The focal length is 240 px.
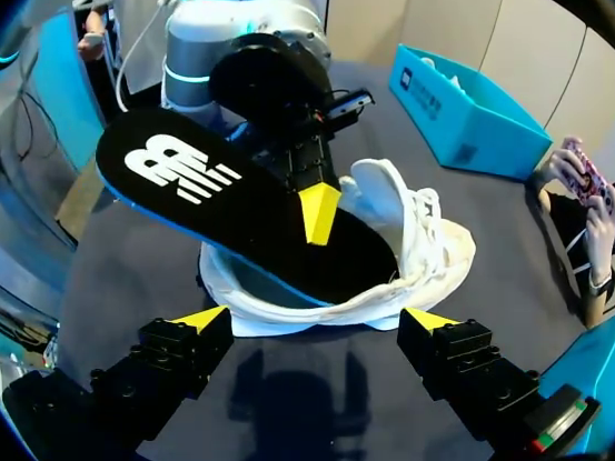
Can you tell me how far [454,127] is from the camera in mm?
316

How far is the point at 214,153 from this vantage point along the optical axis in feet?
0.37

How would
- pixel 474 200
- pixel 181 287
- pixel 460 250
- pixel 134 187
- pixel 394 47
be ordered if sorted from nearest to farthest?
pixel 134 187 → pixel 460 250 → pixel 181 287 → pixel 474 200 → pixel 394 47

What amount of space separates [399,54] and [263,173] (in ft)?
1.94

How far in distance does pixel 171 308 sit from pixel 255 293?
0.14 m

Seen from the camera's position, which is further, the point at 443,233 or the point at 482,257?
the point at 482,257

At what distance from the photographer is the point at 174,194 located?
0.09 meters

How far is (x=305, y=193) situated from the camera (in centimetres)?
15.3

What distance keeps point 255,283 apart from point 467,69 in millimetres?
805

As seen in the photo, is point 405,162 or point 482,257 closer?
point 482,257

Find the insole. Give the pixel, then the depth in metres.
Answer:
(221, 203), 0.109 metres

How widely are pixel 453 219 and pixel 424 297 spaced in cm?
17.8

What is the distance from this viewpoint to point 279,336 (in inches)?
8.57

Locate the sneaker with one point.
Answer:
(423, 236)

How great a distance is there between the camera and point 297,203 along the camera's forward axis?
151mm

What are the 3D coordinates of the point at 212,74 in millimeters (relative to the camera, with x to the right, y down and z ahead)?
(-67, -107, 127)

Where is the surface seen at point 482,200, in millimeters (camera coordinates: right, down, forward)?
(313, -53, 334)

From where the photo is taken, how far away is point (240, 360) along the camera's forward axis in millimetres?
201

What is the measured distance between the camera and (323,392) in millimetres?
187
